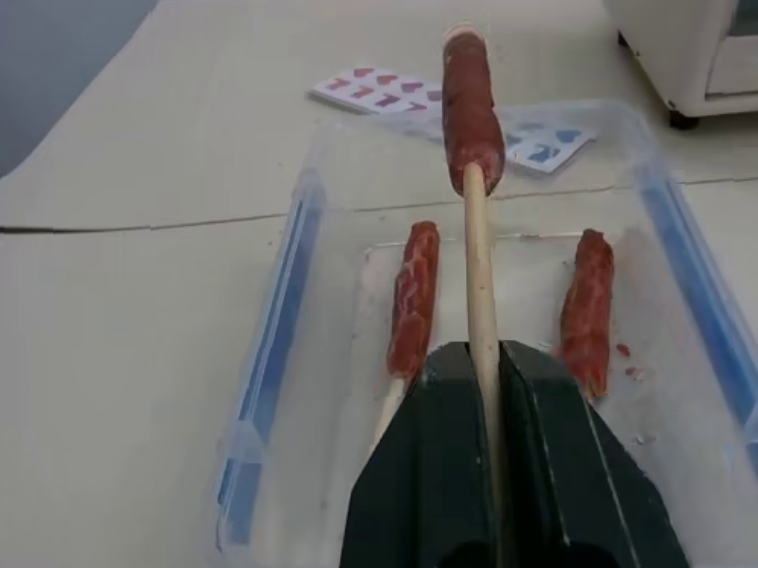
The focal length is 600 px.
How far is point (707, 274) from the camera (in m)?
0.236
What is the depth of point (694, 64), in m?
0.298
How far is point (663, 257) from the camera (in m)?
0.262
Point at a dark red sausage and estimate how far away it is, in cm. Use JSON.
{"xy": [474, 134], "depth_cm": 14.4}
